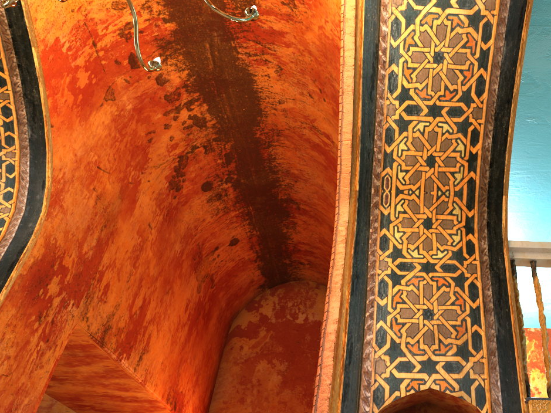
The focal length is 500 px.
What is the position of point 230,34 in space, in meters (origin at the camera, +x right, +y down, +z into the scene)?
(-0.41, -1.57, 4.95)

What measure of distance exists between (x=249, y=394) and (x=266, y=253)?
203cm

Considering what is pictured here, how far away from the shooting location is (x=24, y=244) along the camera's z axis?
12.6 ft

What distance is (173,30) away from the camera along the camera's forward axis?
4786mm

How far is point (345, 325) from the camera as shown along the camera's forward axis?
3.05 meters

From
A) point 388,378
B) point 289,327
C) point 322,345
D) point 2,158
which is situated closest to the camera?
point 388,378

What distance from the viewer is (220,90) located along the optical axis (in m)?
5.38

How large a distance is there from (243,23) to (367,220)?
94.3 inches

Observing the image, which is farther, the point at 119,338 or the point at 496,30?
the point at 119,338

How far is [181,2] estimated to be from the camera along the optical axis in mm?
4642

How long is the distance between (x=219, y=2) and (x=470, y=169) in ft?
8.87

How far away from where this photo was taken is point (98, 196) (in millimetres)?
4538

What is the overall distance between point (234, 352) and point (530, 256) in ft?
17.9

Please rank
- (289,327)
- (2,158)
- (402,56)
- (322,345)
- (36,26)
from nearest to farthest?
1. (322,345)
2. (402,56)
3. (36,26)
4. (2,158)
5. (289,327)

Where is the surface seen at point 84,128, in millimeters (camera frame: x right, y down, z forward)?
(-1401, -577, 4337)

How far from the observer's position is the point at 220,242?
6.88 metres

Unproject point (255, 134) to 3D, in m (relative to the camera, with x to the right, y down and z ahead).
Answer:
(-0.21, -0.80, 5.88)

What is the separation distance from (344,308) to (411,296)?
0.43 metres

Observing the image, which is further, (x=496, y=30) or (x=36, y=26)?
(x=36, y=26)

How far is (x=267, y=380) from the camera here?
24.3 feet

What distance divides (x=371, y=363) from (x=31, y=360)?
2338mm

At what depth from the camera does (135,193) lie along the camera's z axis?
510 centimetres

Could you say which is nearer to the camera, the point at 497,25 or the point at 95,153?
the point at 497,25
